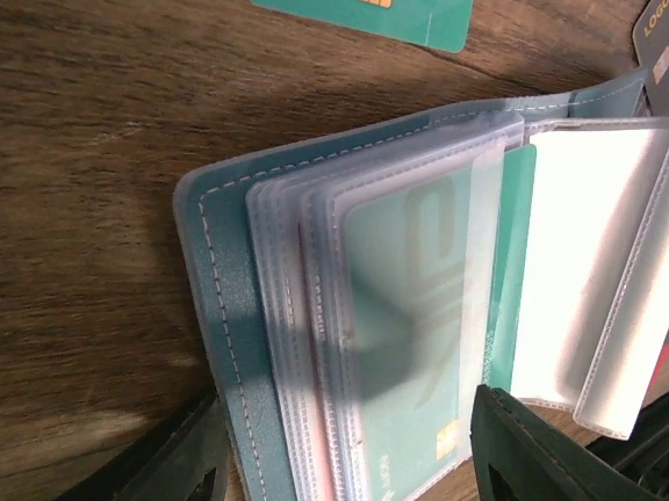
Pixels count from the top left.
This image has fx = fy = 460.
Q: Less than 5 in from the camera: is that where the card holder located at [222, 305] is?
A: Yes
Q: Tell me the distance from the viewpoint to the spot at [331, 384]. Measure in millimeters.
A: 87 mm.
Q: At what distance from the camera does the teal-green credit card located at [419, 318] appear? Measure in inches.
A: Its depth is about 3.6 in.
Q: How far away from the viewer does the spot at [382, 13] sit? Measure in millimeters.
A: Looks like 88 mm.
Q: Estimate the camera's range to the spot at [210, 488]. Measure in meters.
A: 0.084 m from the camera.
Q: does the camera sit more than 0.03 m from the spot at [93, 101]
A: Yes
